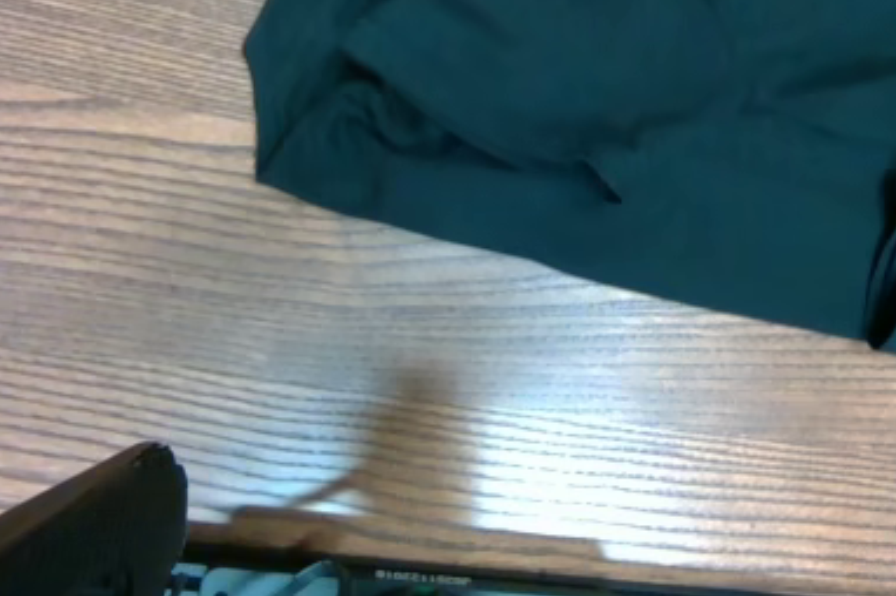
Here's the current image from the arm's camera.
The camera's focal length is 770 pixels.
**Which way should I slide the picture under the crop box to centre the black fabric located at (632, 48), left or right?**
left

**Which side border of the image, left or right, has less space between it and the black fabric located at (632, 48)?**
right

